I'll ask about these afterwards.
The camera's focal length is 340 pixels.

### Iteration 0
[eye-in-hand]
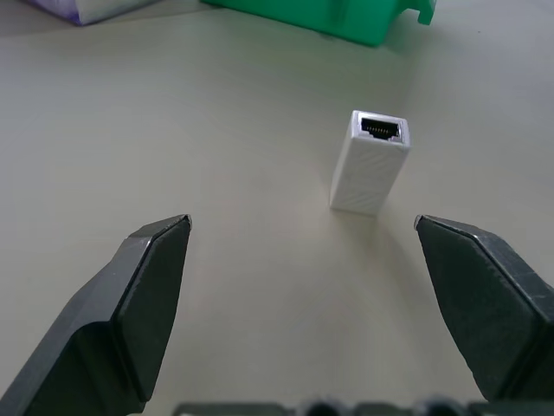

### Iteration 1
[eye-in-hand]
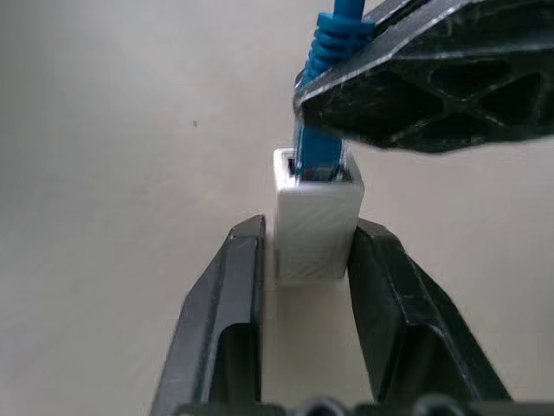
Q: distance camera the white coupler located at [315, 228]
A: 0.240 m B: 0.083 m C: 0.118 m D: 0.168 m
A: B
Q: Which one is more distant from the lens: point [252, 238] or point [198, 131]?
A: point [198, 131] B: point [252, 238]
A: A
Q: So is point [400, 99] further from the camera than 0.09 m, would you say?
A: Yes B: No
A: B
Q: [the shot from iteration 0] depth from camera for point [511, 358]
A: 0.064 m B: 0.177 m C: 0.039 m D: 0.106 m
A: A
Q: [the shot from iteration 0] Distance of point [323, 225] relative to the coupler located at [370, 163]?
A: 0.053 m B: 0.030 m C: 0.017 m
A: B
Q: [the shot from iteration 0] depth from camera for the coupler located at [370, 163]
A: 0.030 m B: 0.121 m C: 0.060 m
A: B
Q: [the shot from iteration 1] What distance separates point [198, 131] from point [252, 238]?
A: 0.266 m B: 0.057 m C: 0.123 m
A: B
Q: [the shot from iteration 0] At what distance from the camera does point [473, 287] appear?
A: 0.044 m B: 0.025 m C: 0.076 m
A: C
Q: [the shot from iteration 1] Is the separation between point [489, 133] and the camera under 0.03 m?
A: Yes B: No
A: B
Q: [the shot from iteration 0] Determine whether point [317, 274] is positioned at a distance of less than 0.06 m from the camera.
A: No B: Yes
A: A
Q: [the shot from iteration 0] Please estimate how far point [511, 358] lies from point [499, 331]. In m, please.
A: 0.005 m
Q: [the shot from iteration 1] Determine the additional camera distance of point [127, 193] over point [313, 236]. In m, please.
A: 0.020 m
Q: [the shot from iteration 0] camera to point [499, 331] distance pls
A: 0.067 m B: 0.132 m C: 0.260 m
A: A
